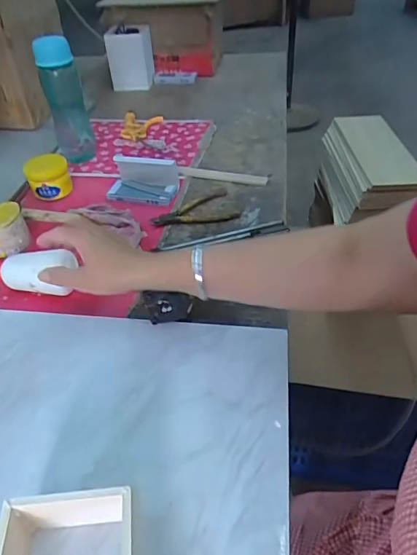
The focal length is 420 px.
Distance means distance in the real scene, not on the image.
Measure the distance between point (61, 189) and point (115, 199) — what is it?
0.111m

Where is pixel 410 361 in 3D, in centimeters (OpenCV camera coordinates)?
(34.7, 14.5, 72.5)

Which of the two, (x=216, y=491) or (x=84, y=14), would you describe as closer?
(x=216, y=491)

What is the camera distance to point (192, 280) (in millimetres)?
451

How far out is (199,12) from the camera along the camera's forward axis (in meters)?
1.272

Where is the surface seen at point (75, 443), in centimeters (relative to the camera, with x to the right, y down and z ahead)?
(-13.6, 16.9, 43.0)

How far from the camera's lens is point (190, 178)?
0.845 m

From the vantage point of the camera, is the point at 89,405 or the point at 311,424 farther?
the point at 311,424

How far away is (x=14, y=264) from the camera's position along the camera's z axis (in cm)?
60.3

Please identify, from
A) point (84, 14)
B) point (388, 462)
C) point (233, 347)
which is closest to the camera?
point (233, 347)

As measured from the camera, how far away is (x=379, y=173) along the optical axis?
3.504ft

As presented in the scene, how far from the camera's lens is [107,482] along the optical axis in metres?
0.396

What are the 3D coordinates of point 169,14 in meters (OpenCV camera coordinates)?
(-0.123, -0.828, 1.323)

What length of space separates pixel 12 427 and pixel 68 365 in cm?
8.6

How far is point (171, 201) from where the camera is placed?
30.30 inches

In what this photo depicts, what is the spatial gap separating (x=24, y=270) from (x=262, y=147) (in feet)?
1.849

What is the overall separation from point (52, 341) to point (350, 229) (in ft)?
1.213

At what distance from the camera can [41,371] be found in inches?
19.33

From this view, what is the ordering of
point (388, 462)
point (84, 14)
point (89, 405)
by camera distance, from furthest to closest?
point (84, 14)
point (388, 462)
point (89, 405)

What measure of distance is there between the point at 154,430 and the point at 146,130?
2.500ft

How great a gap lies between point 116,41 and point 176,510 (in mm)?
1315

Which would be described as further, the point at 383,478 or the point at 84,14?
the point at 84,14

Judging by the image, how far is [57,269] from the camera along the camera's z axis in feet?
1.577
